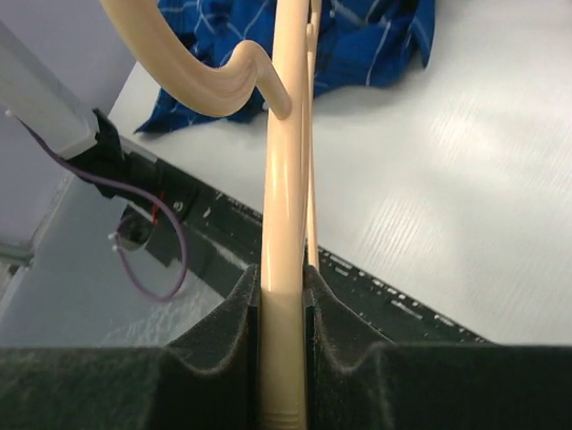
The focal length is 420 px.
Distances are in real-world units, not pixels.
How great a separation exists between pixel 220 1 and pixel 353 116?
241mm

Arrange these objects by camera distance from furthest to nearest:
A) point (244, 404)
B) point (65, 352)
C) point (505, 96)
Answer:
point (505, 96) > point (244, 404) > point (65, 352)

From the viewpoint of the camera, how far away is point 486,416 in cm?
3.1

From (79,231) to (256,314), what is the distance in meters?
0.727

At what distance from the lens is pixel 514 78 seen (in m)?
0.385

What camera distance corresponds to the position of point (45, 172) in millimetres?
794

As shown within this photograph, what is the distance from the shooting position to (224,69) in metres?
0.094

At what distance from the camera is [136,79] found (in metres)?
0.781

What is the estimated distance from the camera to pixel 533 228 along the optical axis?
342 mm

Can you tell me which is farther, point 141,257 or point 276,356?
point 141,257

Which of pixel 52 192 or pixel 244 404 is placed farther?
pixel 52 192

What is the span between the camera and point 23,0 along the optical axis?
0.677 m

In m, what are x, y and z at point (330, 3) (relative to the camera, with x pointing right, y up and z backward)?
(0.047, 0.227, -0.447)

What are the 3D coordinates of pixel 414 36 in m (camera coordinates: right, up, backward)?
(0.131, 0.182, -0.424)

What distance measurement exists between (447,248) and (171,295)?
35.2 centimetres

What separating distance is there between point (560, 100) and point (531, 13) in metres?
0.100

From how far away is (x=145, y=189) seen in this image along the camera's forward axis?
600 millimetres

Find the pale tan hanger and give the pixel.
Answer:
(284,169)
